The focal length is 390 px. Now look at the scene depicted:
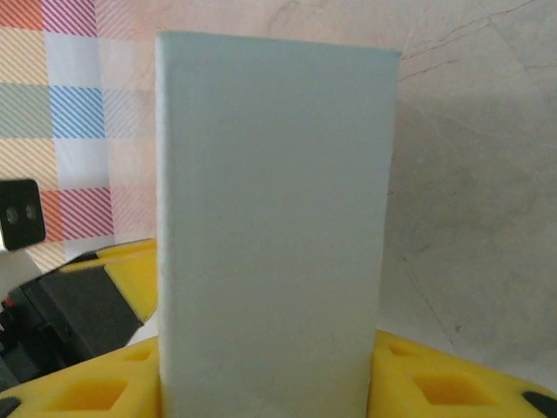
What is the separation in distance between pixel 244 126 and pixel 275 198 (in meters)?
0.01

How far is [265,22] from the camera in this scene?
19.6cm

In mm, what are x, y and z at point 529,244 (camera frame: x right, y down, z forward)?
(65, 9, 103)

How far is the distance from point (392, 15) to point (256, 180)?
0.10 meters

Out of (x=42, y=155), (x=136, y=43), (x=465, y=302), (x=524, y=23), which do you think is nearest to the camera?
(x=524, y=23)

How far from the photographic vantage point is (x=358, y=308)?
77 mm

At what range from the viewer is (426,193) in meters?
0.13

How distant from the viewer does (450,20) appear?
0.376ft

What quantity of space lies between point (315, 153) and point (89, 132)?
69.3 centimetres

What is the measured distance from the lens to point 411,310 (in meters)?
0.14

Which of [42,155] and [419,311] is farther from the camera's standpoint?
[42,155]

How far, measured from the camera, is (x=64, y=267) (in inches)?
8.26

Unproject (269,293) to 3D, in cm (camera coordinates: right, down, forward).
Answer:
(-0.2, 1.6, 7.2)

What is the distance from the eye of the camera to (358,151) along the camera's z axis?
0.232ft

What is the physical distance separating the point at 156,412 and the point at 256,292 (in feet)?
0.10

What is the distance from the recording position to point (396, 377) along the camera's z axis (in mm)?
69

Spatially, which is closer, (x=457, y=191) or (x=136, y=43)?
(x=457, y=191)

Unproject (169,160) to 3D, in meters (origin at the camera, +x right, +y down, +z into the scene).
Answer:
(-0.018, -0.008, 0.064)

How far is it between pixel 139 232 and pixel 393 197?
15.79 inches

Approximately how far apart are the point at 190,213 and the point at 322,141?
26 millimetres

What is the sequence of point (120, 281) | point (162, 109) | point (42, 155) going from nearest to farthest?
point (162, 109)
point (120, 281)
point (42, 155)

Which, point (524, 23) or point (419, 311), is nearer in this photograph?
point (524, 23)

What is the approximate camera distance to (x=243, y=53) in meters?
0.06
